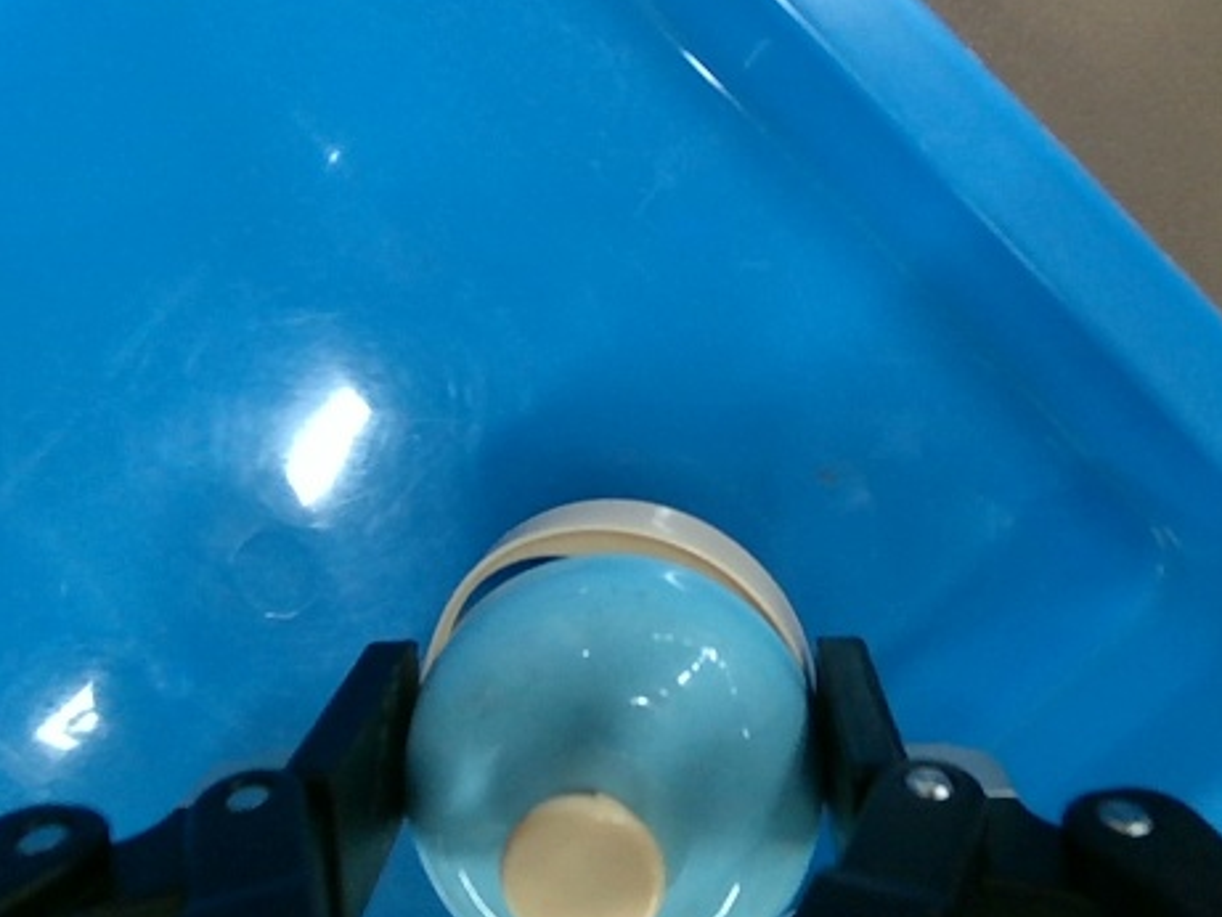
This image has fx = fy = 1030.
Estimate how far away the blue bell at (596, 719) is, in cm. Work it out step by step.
Actual span ~ 5.3 cm
Opposite edges: (412, 719), (809, 719)
Span in the image = 809 - 412 = 397 px
Depth = focal length * actual span / span in the image = 1030 * 5.3 / 397 = 13.8 cm
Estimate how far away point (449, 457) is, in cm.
17.5
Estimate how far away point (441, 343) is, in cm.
17.3
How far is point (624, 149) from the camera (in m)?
0.168
